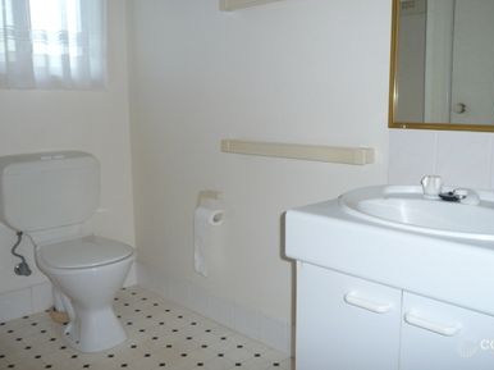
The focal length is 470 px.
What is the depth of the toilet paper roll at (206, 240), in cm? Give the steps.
Edges: (209, 207), (205, 275)
Actual size ~ 31.7 cm
Size in the image = sqrt((209 - 205)**2 + (275 - 207)**2) = 68 px
Depth = focal length * actual size / size in the image = 470 * 31.7 / 68 = 219.1 cm
